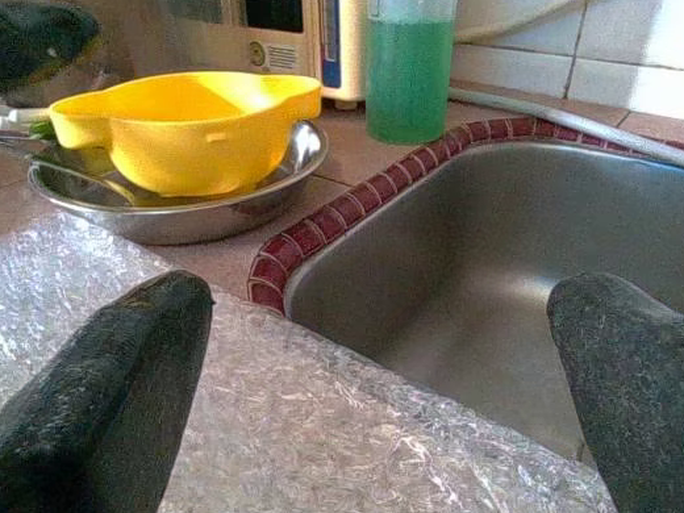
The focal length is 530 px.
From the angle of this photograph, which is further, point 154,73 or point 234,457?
point 154,73

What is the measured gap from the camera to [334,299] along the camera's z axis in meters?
0.308

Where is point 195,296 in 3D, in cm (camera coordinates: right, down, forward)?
(-2.6, 0.7, 9.4)

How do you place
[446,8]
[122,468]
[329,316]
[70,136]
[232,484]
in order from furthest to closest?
1. [446,8]
2. [329,316]
3. [70,136]
4. [232,484]
5. [122,468]

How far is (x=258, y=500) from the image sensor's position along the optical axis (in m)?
0.128

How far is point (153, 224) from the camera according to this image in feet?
0.831

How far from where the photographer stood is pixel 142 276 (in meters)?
0.215

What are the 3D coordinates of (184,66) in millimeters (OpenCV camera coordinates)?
(-130, -157, 442)

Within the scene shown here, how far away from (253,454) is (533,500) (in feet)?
0.233

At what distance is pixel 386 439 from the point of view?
14.2 cm

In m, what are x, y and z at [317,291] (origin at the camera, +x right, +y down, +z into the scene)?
(-0.014, 0.019, 0.290)

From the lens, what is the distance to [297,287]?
27.0cm

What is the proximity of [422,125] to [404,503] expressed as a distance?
0.304m

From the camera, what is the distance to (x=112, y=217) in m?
0.252

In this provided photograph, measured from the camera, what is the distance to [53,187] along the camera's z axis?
0.273 metres

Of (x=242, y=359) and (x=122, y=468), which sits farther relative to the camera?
(x=242, y=359)

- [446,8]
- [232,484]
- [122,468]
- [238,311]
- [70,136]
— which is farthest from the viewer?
[446,8]

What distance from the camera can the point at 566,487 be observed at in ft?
0.417

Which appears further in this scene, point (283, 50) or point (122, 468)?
point (283, 50)

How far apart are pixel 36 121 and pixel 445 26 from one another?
25.6 centimetres

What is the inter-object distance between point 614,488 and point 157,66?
449mm

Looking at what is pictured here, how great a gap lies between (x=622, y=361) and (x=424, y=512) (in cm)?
6.9

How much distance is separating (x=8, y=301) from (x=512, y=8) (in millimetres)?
457
